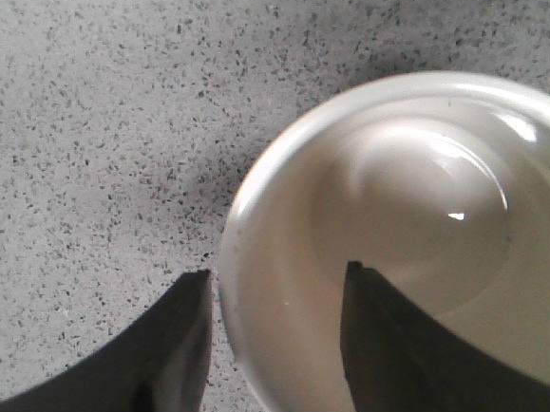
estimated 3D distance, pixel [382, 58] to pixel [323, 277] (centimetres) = 8.9
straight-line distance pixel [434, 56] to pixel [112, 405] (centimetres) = 16.2
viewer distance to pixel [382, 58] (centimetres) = 18.0
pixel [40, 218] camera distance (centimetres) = 22.4
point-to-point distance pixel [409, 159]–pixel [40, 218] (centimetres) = 17.1
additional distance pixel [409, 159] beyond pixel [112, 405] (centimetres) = 11.5
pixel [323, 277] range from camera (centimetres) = 18.8
